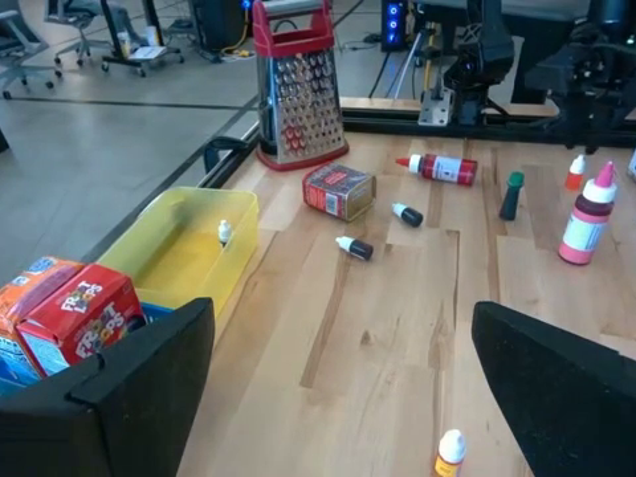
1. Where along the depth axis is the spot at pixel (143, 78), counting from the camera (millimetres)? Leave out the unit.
2997
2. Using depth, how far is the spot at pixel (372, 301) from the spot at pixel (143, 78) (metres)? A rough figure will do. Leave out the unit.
3.13
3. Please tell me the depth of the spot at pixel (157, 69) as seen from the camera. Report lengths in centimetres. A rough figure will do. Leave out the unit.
310
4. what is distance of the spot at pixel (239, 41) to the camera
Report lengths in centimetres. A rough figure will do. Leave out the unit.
302
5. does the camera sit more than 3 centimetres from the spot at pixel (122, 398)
Yes
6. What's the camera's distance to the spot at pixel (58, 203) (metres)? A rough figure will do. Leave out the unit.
1.96
